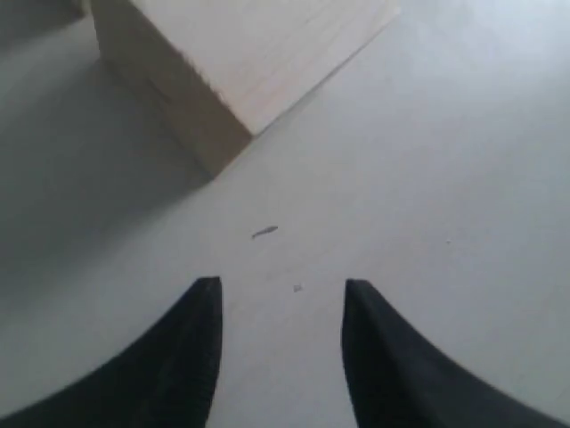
1. What's the depth to the spot at column 321, row 337? Reply in plain English.
8.4 inches or so.
2. What's the depth to the spot at column 94, row 29? Reply in plain English.
8.0 inches or so.
3. What's the depth to the spot at column 389, row 45? Reply in plain English.
9.9 inches or so.
4. What's the depth to the spot at column 62, row 295? Reply in plain English.
7.1 inches or so.
5. What's the depth to the spot at column 184, row 358? Reply in plain English.
3.1 inches or so.
6. What's the depth to the spot at column 379, row 209? Reply in plain English.
9.2 inches or so.
7. How far away does the spot at column 504, row 61 sit from the point where this was shot? Reply in plain English.
The depth is 10.9 inches.
8. In the actual world, the spot at column 504, row 61 is how far from the spot at column 62, row 295? Reply in plain English.
About 10.9 inches, straight-line.
